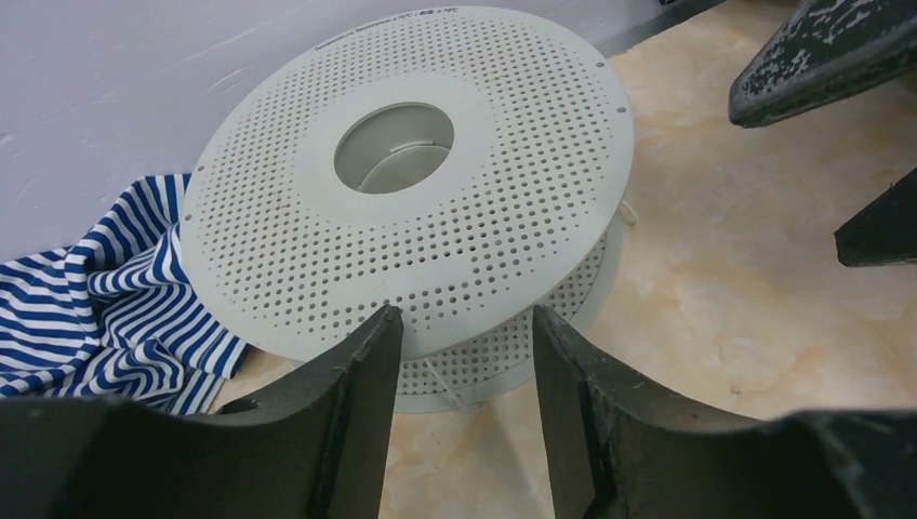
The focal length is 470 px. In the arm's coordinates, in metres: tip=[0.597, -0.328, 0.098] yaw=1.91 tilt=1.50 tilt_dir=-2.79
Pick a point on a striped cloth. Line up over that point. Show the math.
Striped cloth: pixel (109, 330)
Where the gripper would land: (466, 320)
Error right in the image: about -0.207 m
Error up in the image: about 0.043 m, after correcting for the viewing angle (in raw pixels, the point is below the landing spot)
Image right, in the arm's axes = (cos(yaw), sin(yaw)) = (cos(1.91), sin(1.91)) = (-0.333, 0.943)
Image up, in the arm's axes = (-sin(yaw), cos(yaw)) = (-0.943, -0.333)
Move = error right * image right + error up * image up = -0.207 * (-0.333, 0.943) + 0.043 * (-0.943, -0.333) = (0.028, -0.210) m
Target = tip + move = (0.597, -0.328) + (0.028, -0.210) = (0.625, -0.538) m
Length of the move = sqrt(0.028^2 + (-0.210)^2) = 0.212 m
Lined up to begin with (within 0.02 m)? 0.212 >= 0.02, so no
